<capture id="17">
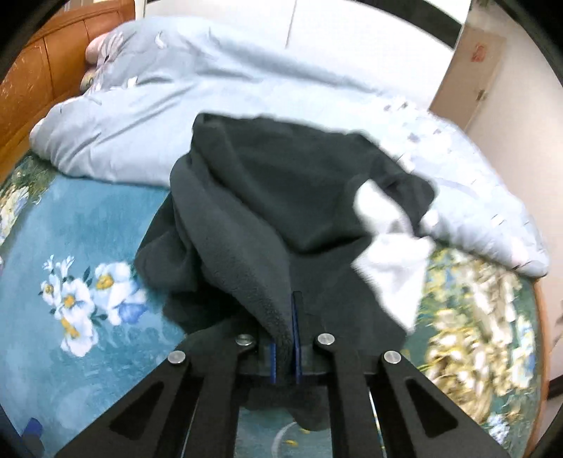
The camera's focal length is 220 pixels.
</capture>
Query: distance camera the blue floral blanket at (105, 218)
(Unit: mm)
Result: The camera is 247 millimeters from the blue floral blanket at (105, 218).
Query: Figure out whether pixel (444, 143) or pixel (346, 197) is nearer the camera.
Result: Should be pixel (346, 197).
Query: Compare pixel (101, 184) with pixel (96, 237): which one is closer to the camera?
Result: I'd say pixel (96, 237).
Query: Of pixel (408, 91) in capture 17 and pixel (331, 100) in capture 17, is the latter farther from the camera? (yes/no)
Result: No.
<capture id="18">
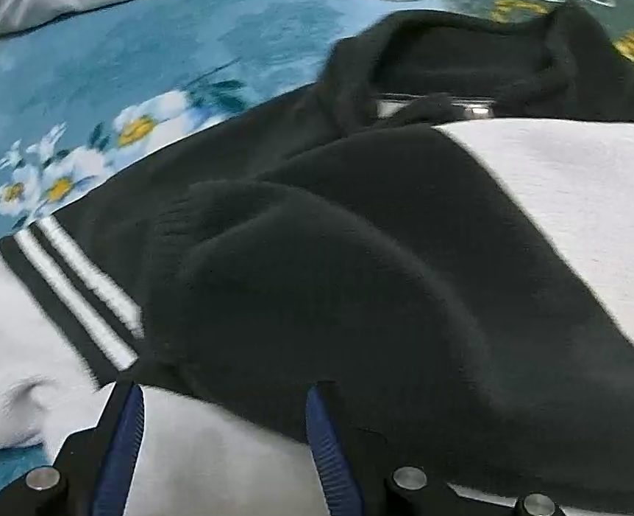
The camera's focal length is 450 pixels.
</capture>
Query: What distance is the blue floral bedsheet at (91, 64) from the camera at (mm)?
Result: That's 337 millimeters.
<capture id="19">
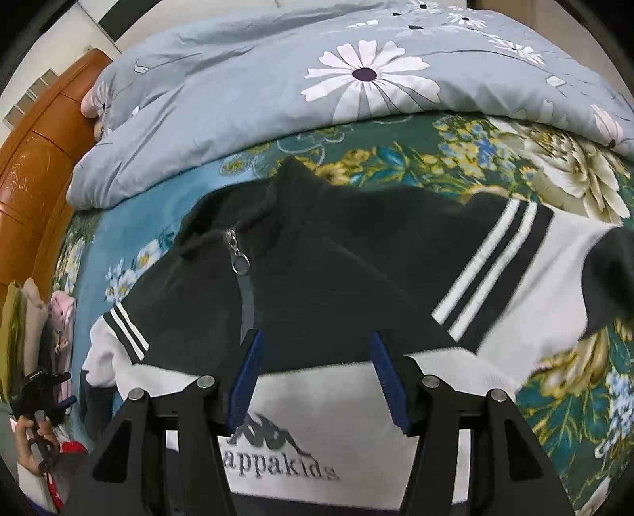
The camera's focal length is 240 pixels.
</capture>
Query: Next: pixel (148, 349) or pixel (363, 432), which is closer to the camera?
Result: It's pixel (363, 432).
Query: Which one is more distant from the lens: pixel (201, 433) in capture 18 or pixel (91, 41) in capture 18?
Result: That's pixel (91, 41) in capture 18.
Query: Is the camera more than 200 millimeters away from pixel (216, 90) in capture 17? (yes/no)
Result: Yes.
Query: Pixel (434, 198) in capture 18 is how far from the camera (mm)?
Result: Close to 155 millimeters.
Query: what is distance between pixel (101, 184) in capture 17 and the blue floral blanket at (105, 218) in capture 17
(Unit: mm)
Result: About 97 millimeters.
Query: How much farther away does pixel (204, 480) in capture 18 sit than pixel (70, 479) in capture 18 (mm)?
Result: Roughly 88 millimeters farther from the camera.
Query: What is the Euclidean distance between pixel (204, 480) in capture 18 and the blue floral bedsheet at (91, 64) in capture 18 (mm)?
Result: Somewhere around 352 millimeters.
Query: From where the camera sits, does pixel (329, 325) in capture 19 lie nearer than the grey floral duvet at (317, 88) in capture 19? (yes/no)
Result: Yes.
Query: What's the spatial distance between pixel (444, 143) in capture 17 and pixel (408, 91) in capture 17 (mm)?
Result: Estimated: 759 millimeters.
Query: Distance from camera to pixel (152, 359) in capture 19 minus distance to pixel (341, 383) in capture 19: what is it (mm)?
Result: Pixel (152, 359) in capture 19 is 73 millimeters farther back.
